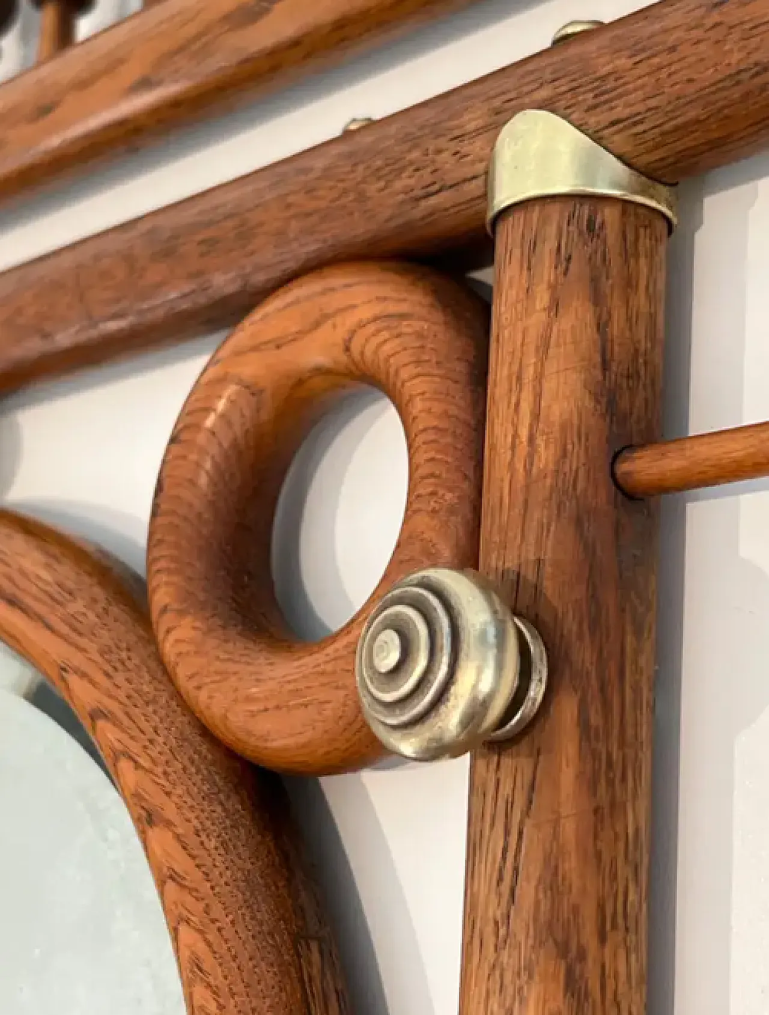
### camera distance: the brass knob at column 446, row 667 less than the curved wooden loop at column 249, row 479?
yes

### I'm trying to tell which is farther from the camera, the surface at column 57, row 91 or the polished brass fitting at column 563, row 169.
the surface at column 57, row 91

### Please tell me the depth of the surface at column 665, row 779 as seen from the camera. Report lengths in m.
around 0.290m

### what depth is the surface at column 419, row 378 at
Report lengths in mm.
around 314mm

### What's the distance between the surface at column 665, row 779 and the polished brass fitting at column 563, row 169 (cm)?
around 10.9cm

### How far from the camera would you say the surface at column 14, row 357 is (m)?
around 0.403m

